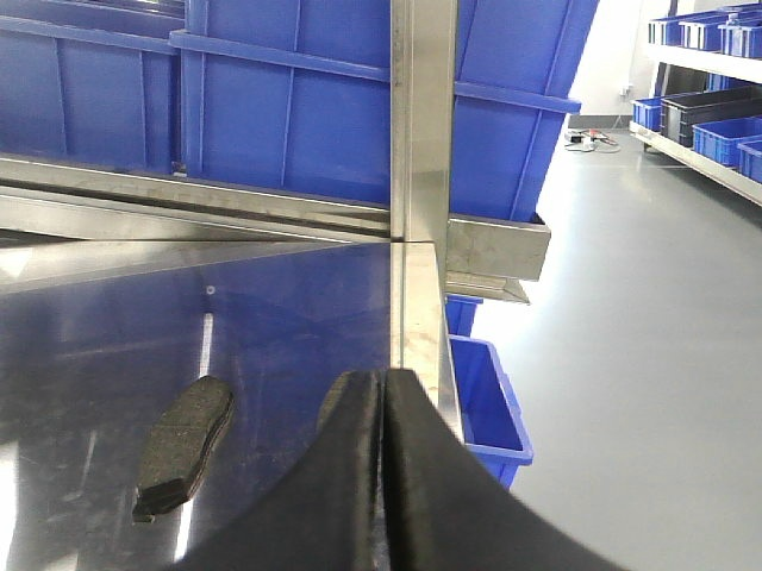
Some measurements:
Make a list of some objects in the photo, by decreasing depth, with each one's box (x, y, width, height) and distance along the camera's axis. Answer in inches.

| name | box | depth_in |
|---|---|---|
| blue plastic bin | [693, 118, 69, 49] | 126.6 |
| blue plastic bin | [450, 335, 83, 153] | 44.4 |
| blue plastic bin | [0, 0, 182, 172] | 28.5 |
| blue plastic bin | [171, 0, 427, 221] | 27.1 |

